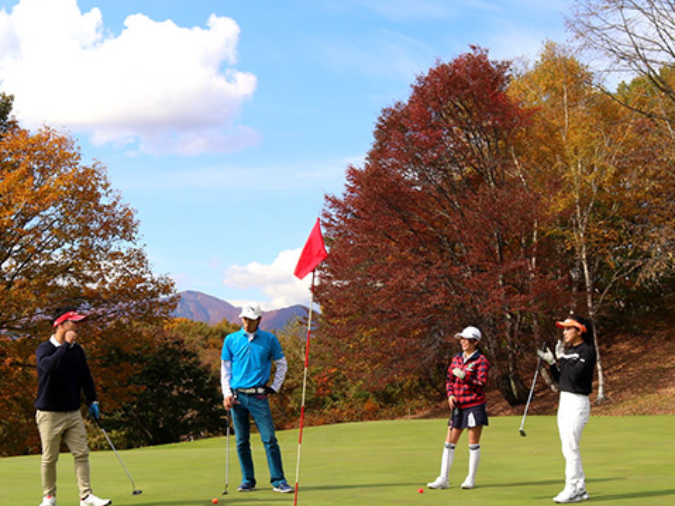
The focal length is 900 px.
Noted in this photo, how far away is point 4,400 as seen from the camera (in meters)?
32.6

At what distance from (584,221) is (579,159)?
2605mm

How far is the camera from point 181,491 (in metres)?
12.2

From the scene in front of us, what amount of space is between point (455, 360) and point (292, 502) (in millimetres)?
2943

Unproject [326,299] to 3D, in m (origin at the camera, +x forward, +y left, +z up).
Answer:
(38.32, 0.48, -2.00)

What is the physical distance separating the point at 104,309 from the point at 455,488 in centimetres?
2606

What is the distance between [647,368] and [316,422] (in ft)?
53.7

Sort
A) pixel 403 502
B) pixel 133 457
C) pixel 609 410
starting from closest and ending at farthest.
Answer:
pixel 403 502
pixel 133 457
pixel 609 410

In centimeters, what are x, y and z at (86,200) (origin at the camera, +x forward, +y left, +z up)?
(3500, 979, 202)

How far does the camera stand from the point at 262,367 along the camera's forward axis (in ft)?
38.7

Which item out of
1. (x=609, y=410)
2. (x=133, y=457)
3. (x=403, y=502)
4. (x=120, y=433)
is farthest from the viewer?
(x=120, y=433)

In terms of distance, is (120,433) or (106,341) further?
(120,433)

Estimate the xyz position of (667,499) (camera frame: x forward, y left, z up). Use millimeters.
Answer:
(10575, -3933, -2942)

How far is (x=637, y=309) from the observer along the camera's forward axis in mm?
44246

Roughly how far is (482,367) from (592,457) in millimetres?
5314

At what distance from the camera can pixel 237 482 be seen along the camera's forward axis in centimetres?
1320

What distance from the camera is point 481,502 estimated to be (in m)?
10.5

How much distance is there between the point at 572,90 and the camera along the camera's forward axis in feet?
143

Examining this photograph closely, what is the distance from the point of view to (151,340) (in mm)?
36050

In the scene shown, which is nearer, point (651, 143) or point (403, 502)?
point (403, 502)

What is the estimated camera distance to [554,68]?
45.2 meters

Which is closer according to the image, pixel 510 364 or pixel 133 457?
pixel 133 457

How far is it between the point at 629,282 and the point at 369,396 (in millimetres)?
13824
